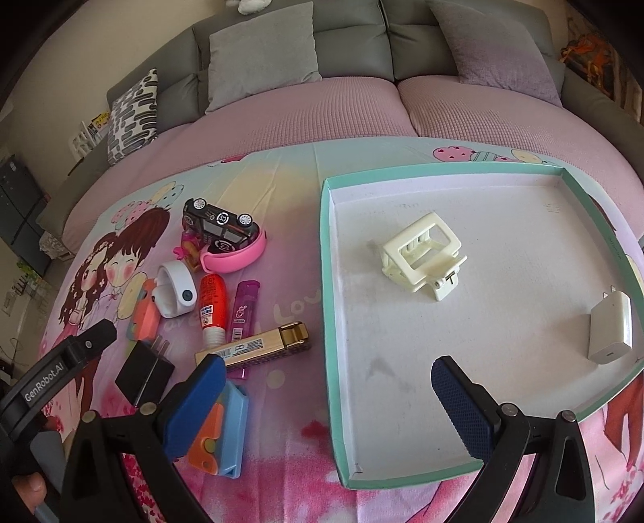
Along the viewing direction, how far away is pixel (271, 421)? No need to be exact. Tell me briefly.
About 14cm.
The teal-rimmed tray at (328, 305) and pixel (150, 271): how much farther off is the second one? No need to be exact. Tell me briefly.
by 10cm
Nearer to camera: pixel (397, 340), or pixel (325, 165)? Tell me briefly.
That's pixel (397, 340).
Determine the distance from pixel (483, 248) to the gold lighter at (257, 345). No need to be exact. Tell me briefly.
Straight line: 18cm.
